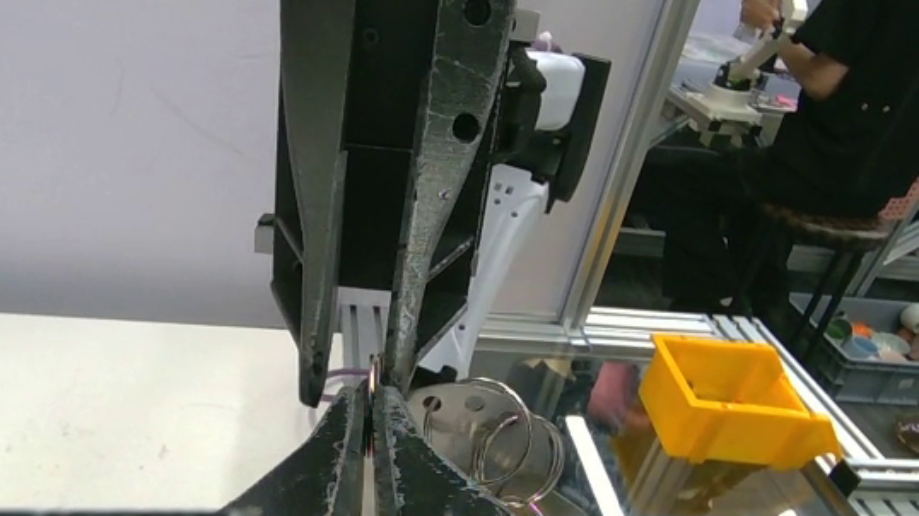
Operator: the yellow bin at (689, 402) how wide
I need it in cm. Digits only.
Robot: 16.6
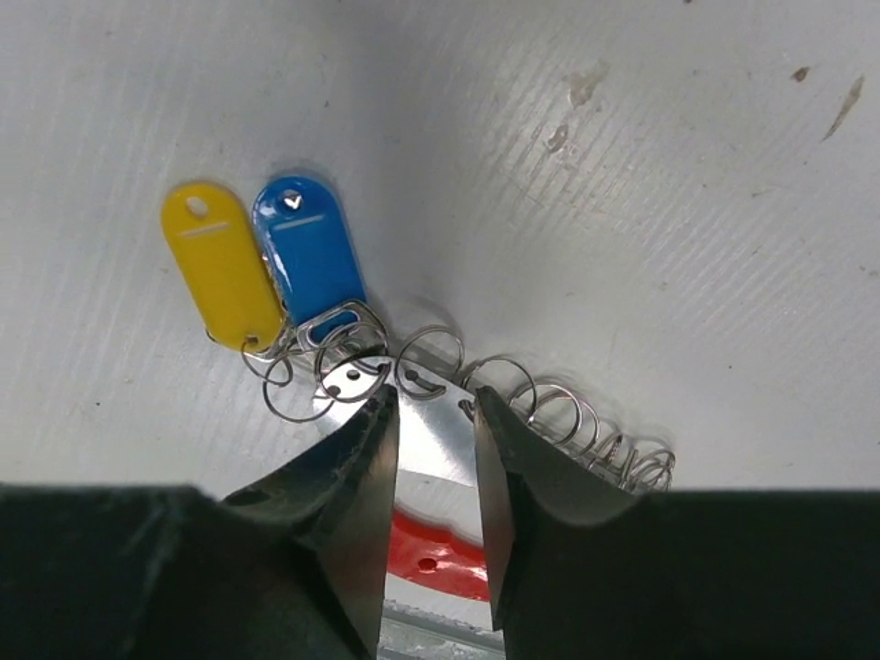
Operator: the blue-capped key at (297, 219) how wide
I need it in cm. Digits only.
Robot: 2.2
